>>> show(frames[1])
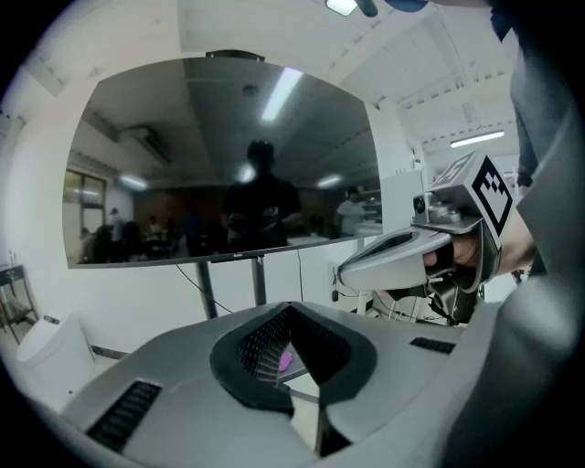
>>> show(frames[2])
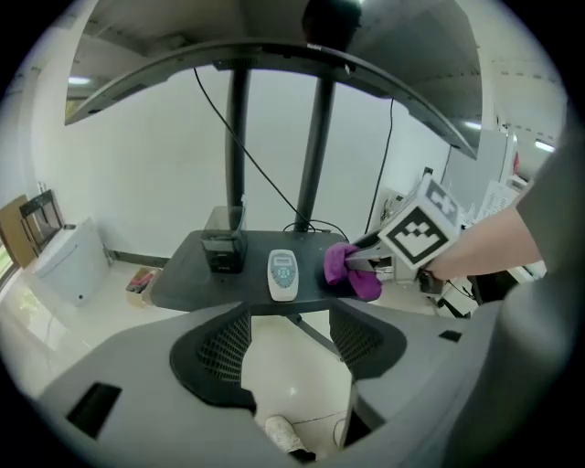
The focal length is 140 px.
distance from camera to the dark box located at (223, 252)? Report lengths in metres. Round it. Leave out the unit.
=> 0.24
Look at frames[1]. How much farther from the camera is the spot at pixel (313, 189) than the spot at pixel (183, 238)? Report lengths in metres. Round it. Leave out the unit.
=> 0.14
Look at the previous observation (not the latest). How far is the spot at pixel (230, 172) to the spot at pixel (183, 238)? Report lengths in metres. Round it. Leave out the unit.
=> 0.21
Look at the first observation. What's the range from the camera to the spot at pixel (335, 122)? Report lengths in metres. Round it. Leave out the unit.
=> 0.45
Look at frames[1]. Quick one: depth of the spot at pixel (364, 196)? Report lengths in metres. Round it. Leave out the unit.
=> 0.52
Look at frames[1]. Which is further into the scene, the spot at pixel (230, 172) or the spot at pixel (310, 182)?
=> spot at pixel (310, 182)
